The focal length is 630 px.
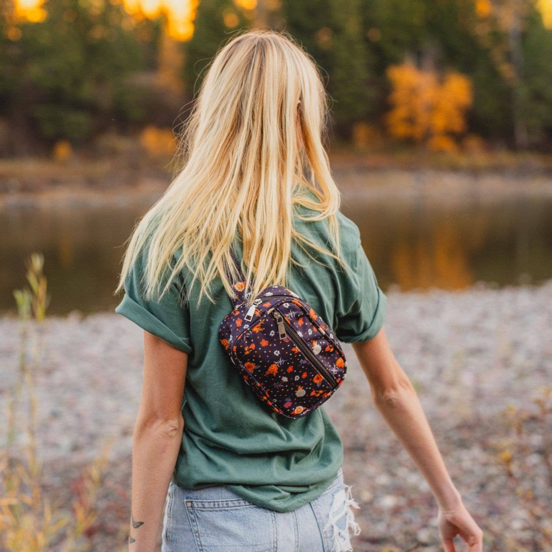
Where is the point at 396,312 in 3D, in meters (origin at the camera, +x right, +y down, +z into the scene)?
(1.77, 0.54, 9.31)

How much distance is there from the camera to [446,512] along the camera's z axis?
153 cm

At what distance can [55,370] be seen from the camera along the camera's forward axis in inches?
276

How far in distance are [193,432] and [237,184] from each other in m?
0.52

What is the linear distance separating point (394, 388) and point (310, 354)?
0.33 m

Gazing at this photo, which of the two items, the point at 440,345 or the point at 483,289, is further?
the point at 483,289

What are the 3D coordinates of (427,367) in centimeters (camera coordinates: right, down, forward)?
(151, 91, 630)

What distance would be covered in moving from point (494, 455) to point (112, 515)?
7.15 feet

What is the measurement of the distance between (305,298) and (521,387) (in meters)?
4.60

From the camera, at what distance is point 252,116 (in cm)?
131

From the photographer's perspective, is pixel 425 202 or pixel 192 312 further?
pixel 425 202

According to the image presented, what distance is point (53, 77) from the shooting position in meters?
35.5

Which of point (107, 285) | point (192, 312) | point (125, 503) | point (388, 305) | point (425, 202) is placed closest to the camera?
point (192, 312)

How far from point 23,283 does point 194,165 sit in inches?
483

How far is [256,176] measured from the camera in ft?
4.30

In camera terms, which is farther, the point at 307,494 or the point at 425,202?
the point at 425,202

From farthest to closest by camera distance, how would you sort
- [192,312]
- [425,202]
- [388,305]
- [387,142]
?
1. [387,142]
2. [425,202]
3. [388,305]
4. [192,312]

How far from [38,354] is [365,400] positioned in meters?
3.73

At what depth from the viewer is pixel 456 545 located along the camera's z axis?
2.92 meters

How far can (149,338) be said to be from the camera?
1.25 meters

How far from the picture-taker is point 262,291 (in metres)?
1.23

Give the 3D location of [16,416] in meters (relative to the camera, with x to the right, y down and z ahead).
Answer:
(-1.77, 0.96, 4.33)

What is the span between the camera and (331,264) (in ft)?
4.31
